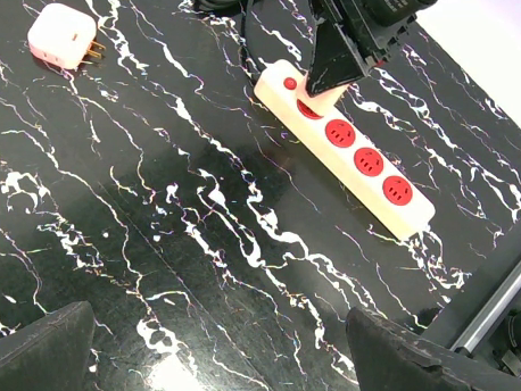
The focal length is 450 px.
Suppose someone rolled the white power strip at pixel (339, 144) directly at the small cube at pixel (60, 35). Would it head toward the left or right of the photo?
Answer:
Left.
If a person has spotted the small cube at pixel (60, 35), is looking leftward in the picture the right advice for finding the white power strip?
Answer:
No.
